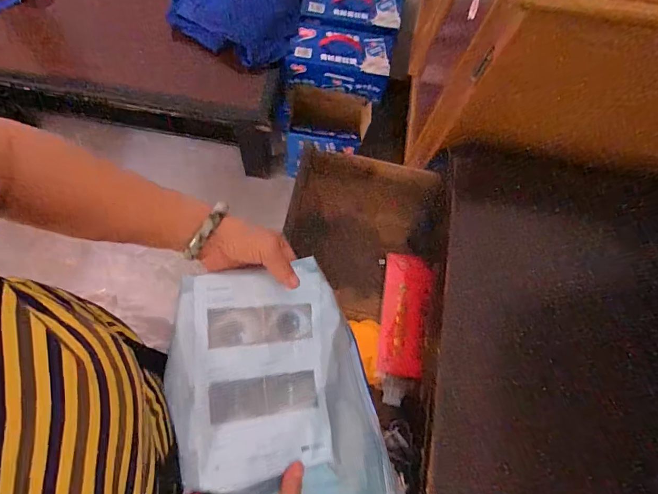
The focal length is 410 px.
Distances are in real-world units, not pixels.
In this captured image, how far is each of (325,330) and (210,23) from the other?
39.43 inches

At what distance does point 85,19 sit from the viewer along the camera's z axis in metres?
1.170

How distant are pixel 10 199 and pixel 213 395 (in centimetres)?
26.2

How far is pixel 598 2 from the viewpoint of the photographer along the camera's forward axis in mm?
394

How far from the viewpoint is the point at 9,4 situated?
1.100 meters

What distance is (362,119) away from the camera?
121.9cm

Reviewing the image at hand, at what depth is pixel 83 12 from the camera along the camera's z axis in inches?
45.78

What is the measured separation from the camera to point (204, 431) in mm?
393

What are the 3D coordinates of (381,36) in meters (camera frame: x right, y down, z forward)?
(0.141, -0.583, 1.156)

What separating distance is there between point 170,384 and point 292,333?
142 mm

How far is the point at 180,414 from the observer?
0.386 m

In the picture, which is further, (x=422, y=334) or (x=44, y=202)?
(x=422, y=334)

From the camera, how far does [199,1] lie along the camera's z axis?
3.601ft

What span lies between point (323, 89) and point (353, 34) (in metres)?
0.159

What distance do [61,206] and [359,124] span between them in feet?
3.320

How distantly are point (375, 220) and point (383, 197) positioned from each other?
1.49 inches

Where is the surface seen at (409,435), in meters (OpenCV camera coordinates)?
(0.112, 0.267, 0.579)

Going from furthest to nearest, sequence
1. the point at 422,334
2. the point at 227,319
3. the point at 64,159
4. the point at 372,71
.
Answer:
the point at 372,71
the point at 422,334
the point at 227,319
the point at 64,159

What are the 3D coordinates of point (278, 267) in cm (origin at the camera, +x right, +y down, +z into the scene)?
(-5.6, 2.3, 44.1)

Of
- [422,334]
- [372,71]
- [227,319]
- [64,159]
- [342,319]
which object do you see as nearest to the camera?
[64,159]

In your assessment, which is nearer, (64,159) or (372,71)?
(64,159)

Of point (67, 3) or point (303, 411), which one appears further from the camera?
point (67, 3)

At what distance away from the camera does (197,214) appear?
416mm
